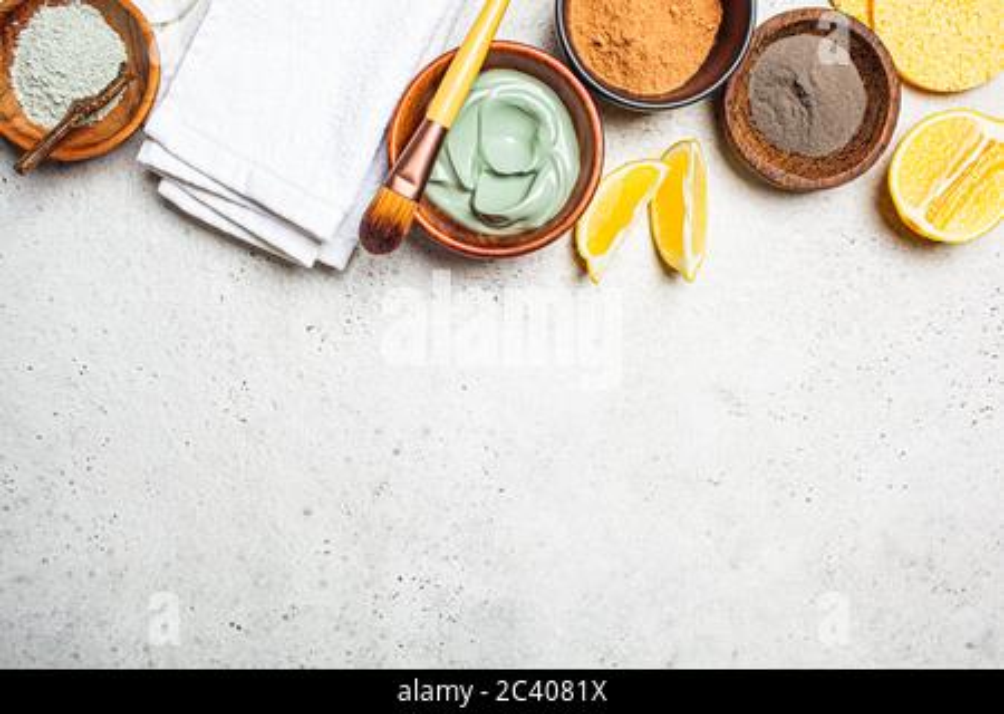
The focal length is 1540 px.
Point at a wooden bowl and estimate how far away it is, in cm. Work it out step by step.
Position in the image: (583, 132)
Opposite edges: (483, 257), (529, 47)
Span in pixels = sqrt((529 - 483)**2 + (257 - 47)**2) = 215 px
Actual span ~ 10.3 cm
Depth = focal length * actual span / span in pixels = 1540 * 10.3 / 215 = 73.8 cm
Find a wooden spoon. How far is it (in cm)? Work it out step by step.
Position in the image: (74, 121)
Opposite edges: (16, 170), (130, 72)
Span in pixels = sqrt((130 - 16)**2 + (170 - 72)**2) = 150 px
Actual span ~ 7.2 cm
Depth = focal length * actual span / span in pixels = 1540 * 7.2 / 150 = 73.9 cm
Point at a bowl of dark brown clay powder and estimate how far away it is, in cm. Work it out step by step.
Position in the image: (813, 101)
Opposite edges: (768, 181), (857, 23)
Span in pixels = sqrt((857 - 768)**2 + (181 - 23)**2) = 181 px
Actual span ~ 9.0 cm
Depth = focal length * actual span / span in pixels = 1540 * 9.0 / 181 = 76.6 cm
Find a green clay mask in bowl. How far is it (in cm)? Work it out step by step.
Position in the image: (507, 157)
Opposite edges: (480, 230), (536, 79)
Span in pixels = sqrt((536 - 480)**2 + (230 - 79)**2) = 161 px
Actual span ~ 7.8 cm
Depth = focal length * actual span / span in pixels = 1540 * 7.8 / 161 = 74.6 cm
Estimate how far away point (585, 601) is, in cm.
80.9
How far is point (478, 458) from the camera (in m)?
0.804
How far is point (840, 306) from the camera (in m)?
0.811
